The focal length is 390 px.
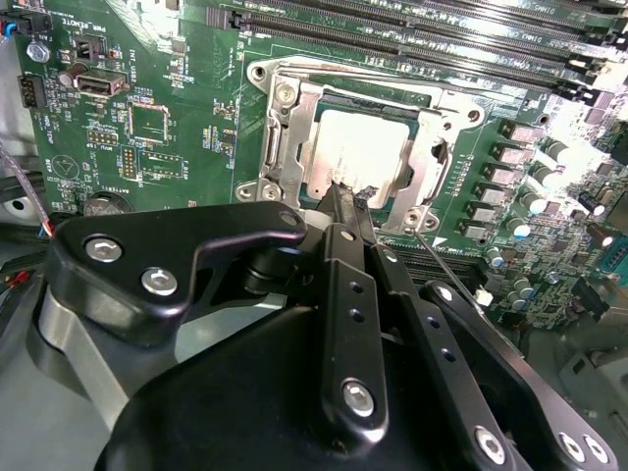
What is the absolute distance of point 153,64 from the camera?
0.514ft

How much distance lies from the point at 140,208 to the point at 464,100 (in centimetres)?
16.0

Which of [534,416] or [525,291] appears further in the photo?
[525,291]

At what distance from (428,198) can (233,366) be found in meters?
0.139

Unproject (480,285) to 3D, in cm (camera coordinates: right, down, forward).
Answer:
(8.8, 2.7, 20.3)

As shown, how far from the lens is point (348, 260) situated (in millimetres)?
104

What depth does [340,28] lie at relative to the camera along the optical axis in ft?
0.486

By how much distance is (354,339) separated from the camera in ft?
0.247

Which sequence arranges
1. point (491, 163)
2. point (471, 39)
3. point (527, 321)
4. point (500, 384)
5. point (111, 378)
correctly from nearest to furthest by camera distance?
point (111, 378) → point (500, 384) → point (471, 39) → point (491, 163) → point (527, 321)

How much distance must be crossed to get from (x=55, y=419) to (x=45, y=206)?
0.103 m

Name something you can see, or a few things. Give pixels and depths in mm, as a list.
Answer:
- seated cpu (359, 147): 168 mm
- green motherboard (168, 147): 176 mm

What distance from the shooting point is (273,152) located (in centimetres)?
17.2

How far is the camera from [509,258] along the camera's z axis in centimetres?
21.0

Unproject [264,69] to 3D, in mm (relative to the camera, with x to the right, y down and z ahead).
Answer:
(-20, -67, 157)

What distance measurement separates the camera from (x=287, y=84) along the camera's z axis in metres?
0.156

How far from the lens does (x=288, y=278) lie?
10.9 cm

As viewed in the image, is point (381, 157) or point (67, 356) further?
point (381, 157)

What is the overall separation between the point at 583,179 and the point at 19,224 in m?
0.300
